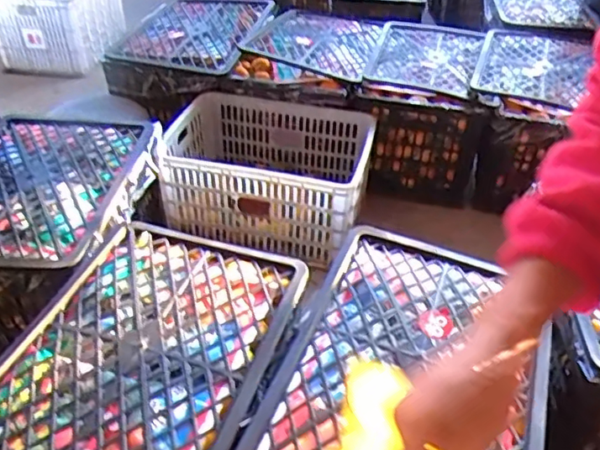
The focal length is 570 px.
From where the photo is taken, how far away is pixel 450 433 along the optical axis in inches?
12.23

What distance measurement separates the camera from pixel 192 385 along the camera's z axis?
31.34 inches

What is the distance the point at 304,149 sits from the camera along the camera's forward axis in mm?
1698

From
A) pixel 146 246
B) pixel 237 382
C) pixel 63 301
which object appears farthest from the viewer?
pixel 146 246

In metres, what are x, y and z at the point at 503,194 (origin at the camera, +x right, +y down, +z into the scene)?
(0.582, -0.087, 1.610)

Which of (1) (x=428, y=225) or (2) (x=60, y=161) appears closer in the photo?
(2) (x=60, y=161)

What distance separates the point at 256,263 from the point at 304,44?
98.2 centimetres

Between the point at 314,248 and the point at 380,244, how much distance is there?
17.16 inches

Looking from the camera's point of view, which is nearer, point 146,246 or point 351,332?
point 351,332

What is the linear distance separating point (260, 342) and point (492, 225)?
3.469ft

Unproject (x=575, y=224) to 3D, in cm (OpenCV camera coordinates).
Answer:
(16.9, 0.0, 34.5)

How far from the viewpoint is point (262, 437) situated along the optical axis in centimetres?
72.7

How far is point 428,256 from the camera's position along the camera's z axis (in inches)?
39.08

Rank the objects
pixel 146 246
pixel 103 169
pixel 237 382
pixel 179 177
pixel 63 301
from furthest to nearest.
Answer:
pixel 179 177, pixel 103 169, pixel 146 246, pixel 63 301, pixel 237 382

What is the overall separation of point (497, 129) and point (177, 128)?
2.842 ft

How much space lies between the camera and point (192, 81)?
1.72 m

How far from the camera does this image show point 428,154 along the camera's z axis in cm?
160.6

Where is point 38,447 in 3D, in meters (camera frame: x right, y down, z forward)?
(-0.332, 0.284, 0.729)

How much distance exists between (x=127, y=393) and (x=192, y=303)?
7.23 inches

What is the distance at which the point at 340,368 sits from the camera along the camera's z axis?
0.79 m

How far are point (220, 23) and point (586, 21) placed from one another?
137.9cm

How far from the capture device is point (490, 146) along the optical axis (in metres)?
1.58

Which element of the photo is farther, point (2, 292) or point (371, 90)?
point (371, 90)
